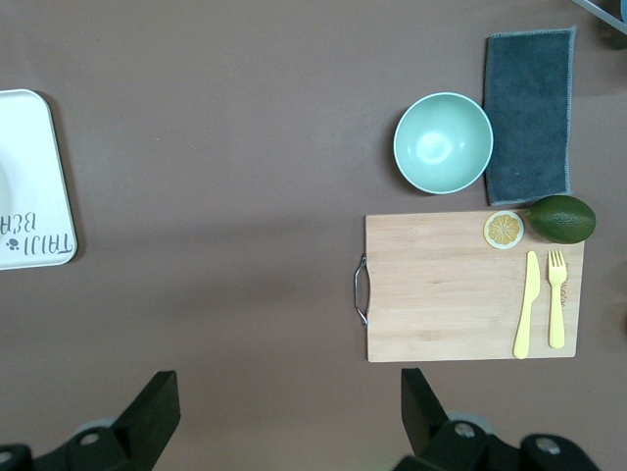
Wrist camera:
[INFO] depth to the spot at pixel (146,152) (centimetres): 57
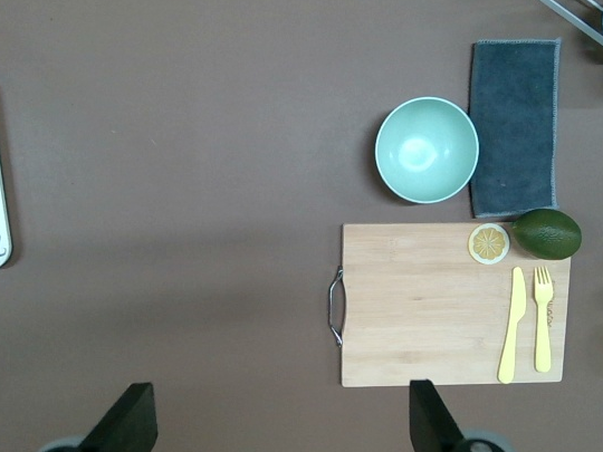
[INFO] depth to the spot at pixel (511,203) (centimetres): 60
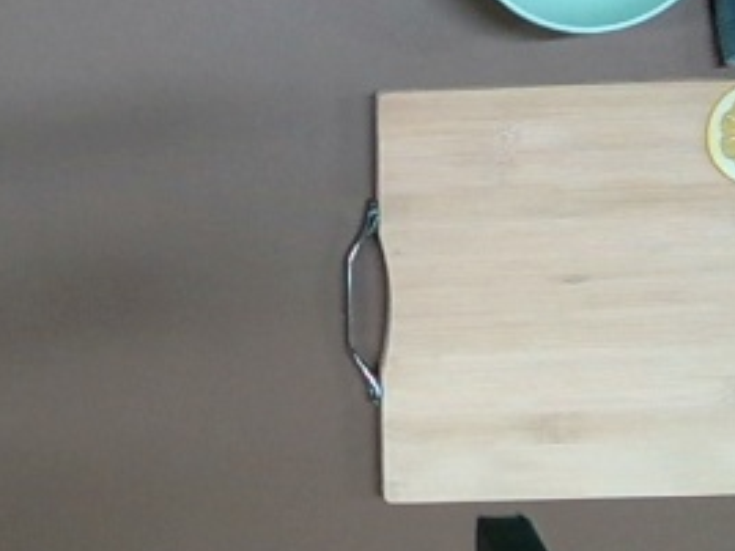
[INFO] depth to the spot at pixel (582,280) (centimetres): 61
